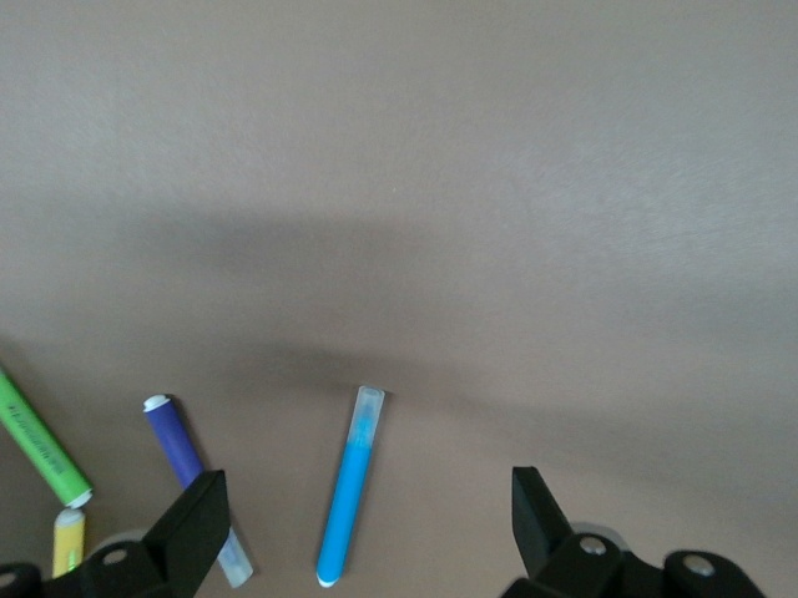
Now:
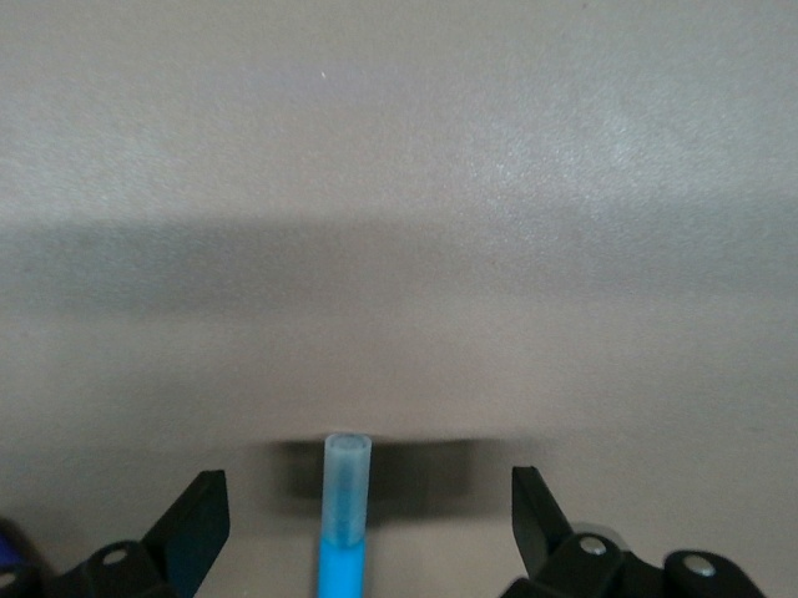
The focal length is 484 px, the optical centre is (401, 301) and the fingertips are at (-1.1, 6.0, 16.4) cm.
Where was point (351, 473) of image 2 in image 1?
[371, 408]
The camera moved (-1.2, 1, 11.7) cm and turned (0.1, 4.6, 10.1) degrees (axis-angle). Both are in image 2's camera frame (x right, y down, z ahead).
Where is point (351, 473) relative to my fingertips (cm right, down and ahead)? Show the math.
Match in image 1: (371, 408)
Lens distortion: small
Without the rotation = (371, 408) rotated by (-0.1, -4.6, -10.1) degrees = (351, 417)
Disparity in y = 417 − 473 = -56 px
Pixels from centre = 417 − 301 = 116 px
Depth = (focal length × move down − pixels from centre × move ahead) / disparity = (484 × 1 − 116 × 11.7) / (-56) = (484 − 1357.2) / (-56) = -873.2 / (-56) = 15.6 cm
Right of the camera = (x − centre x) × depth / focal length = (351 − 401) × 15.6 / 484 = -1.6 cm
Down from the camera = (y − centre y) × depth / focal length = (473 − 301) × 15.6 / 484 = 5.5 cm
Offset = (right, down, depth) − fingertips = (-1.6, 5.5, 15.6) − (-1.1, 6.0, 16.4) = (-0.5, -0.5, -0.8) cm
Between the fingers? yes
